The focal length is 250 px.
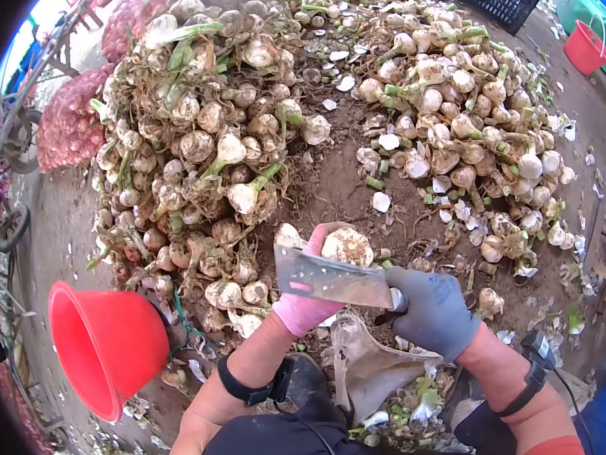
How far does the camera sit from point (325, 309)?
0.801 feet

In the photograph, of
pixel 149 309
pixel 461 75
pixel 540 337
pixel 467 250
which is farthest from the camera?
pixel 149 309

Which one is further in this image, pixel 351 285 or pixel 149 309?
pixel 149 309

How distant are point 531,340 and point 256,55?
62.3 centimetres

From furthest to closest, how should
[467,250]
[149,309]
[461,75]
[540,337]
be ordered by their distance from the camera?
[149,309]
[467,250]
[461,75]
[540,337]

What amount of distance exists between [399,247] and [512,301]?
326 mm

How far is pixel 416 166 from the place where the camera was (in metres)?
0.44

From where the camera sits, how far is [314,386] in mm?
421

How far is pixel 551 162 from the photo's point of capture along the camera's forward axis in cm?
33.2

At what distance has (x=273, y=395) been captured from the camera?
0.920 ft

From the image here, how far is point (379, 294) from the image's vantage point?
0.24 metres

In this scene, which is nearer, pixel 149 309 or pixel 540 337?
pixel 540 337

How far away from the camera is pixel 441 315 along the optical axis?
0.21 m

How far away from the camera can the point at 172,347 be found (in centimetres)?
52.8

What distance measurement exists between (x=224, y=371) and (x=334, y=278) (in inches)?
6.77

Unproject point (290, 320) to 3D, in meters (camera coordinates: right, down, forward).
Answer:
(-0.015, 0.096, 0.246)

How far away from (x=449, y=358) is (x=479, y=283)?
0.31 meters

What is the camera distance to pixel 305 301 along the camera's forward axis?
0.813 ft

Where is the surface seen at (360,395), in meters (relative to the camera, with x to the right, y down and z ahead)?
(0.101, 0.336, 0.406)

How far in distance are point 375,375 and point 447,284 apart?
309 millimetres

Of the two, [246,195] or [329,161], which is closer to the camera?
[246,195]

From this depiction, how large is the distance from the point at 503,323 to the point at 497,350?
13.55 inches

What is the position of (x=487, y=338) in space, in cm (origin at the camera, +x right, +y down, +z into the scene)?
(19.1, 12.1, 19.3)
